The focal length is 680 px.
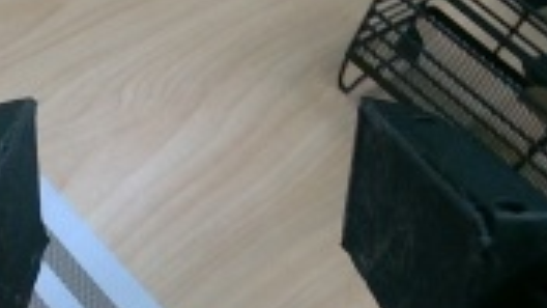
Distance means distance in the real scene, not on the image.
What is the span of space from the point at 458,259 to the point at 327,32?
360 millimetres

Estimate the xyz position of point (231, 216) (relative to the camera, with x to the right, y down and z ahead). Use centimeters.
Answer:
(-2.1, 2.9, 32.0)

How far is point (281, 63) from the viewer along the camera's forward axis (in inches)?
15.83

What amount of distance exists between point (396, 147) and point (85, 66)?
0.280 metres

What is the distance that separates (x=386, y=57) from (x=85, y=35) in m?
0.172

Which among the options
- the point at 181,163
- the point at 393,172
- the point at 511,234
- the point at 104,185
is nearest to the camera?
the point at 511,234

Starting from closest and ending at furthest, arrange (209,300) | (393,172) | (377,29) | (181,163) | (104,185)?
(393,172) → (209,300) → (104,185) → (181,163) → (377,29)

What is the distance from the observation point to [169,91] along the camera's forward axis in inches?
14.16

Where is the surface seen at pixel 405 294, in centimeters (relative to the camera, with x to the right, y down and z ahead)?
(1.8, 2.0, 9.8)

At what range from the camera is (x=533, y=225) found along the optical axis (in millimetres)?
81

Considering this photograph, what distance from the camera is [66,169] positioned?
307mm

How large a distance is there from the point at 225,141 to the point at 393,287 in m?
0.253

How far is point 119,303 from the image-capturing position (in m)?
0.273

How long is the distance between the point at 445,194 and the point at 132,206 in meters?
0.233

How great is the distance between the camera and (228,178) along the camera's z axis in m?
0.334

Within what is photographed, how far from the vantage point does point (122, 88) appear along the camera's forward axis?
350 millimetres

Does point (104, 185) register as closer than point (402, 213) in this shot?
No

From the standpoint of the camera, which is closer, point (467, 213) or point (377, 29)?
point (467, 213)

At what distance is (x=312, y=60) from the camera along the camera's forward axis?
16.23 inches

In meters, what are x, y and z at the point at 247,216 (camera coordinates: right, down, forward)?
(-0.013, 0.030, 0.323)

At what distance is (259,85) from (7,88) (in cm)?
13.8

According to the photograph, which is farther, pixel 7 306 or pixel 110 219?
pixel 110 219

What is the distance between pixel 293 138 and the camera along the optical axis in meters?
0.366
